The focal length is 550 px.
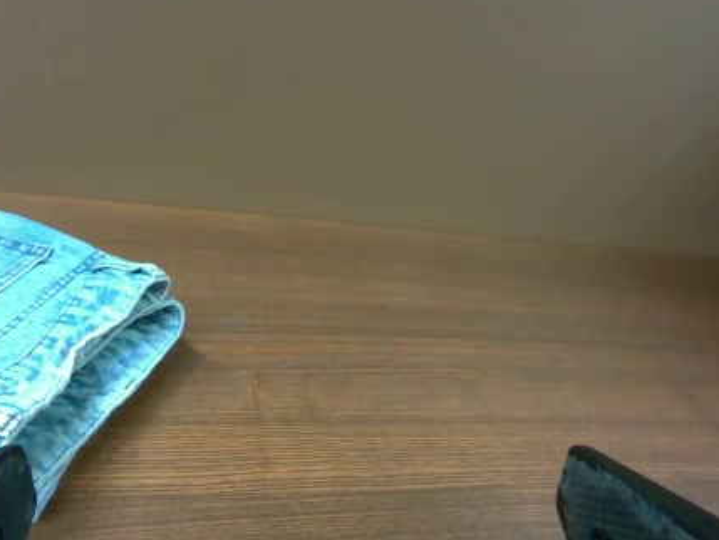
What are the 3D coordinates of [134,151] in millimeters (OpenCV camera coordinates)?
(-235, -124, 548)

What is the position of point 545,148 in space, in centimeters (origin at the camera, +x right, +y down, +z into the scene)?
(21.9, -14.4, 67.5)

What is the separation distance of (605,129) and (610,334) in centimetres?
26.5

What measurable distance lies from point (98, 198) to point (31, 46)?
0.517 ft

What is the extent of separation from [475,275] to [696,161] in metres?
0.365

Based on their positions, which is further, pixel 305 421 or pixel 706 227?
pixel 706 227

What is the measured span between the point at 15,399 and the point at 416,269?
1.382ft

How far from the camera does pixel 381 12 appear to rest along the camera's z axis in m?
0.543

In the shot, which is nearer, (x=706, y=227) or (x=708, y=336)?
(x=708, y=336)

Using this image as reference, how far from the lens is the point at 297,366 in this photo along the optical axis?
1.306 ft

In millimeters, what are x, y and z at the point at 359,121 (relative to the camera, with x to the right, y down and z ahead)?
(-2, -160, 596)

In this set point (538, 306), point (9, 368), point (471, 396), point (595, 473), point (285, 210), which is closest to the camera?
point (595, 473)

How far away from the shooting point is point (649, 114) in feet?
2.255

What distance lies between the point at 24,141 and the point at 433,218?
46.3 cm

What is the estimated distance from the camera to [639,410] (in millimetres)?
456

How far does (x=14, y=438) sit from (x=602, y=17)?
656 millimetres

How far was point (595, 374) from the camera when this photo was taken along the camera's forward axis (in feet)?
1.595

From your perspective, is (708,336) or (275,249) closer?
(275,249)

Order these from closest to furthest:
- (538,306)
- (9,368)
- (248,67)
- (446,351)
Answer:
(9,368), (446,351), (248,67), (538,306)

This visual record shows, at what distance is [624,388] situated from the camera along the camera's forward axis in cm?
47.8

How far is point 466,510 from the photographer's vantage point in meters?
0.320

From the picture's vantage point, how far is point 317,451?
33.1 cm

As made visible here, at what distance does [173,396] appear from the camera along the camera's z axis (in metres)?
0.339
